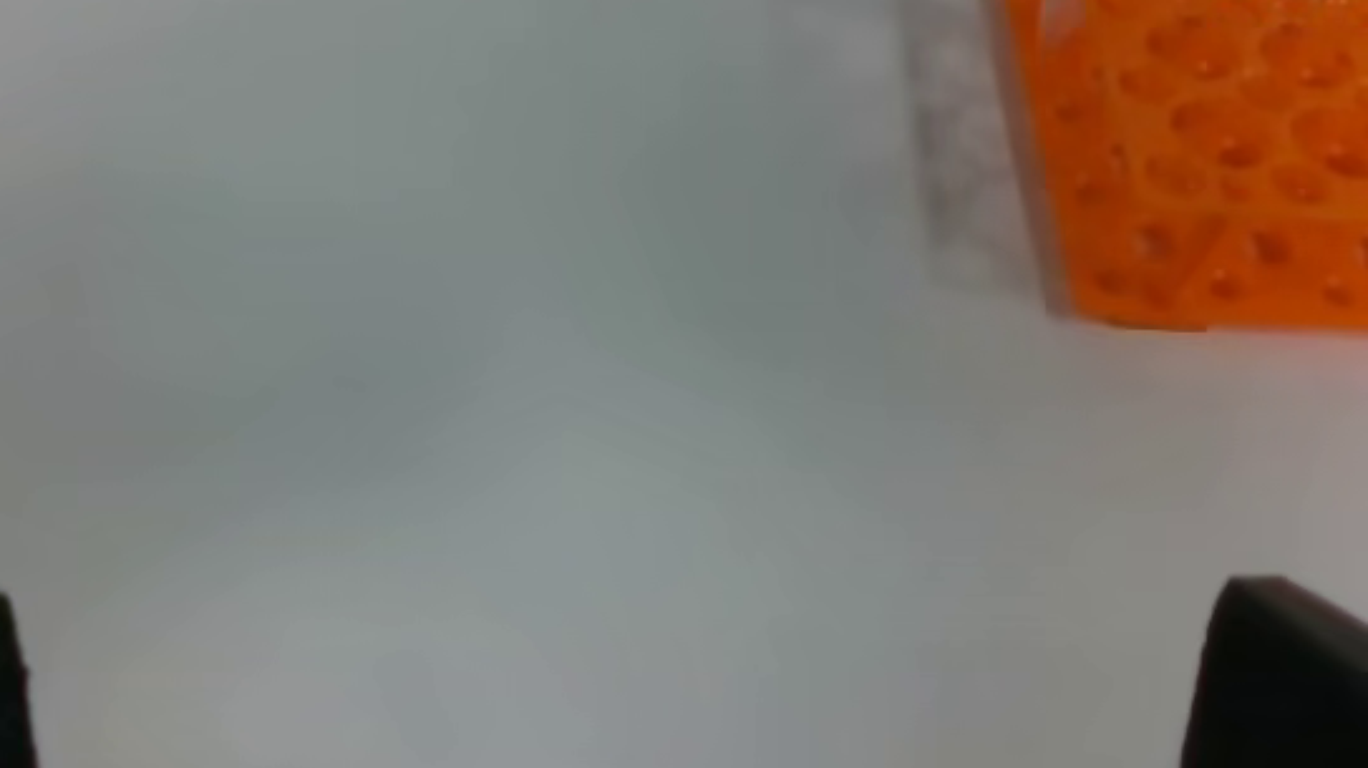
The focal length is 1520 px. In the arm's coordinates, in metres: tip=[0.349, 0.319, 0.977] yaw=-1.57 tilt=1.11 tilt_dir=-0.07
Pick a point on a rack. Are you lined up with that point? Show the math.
Rack: pixel (1205, 134)
Going straight down, the gripper lands: below the picture
Offset right in the picture ~ 0.210 m
Offset up in the picture ~ 0.279 m
Picture right, in the arm's axes = (cos(yaw), sin(yaw)) = (cos(-1.57), sin(-1.57)) = (0.001, -1.000)
Picture up, in the arm's axes = (-sin(yaw), cos(yaw)) = (1.000, 0.001)
Move = offset right * picture right + offset up * picture up = 0.210 * (0.001, -1.000) + 0.279 * (1.000, 0.001) = (0.279, -0.210) m
Target = tip + move = (0.349, 0.319) + (0.279, -0.210) = (0.628, 0.109) m
Length of the move = sqrt(0.279**2 + (-0.210)**2) = 0.349 m
Lined up (within 0.02 m)? 0.349 >= 0.02, so no
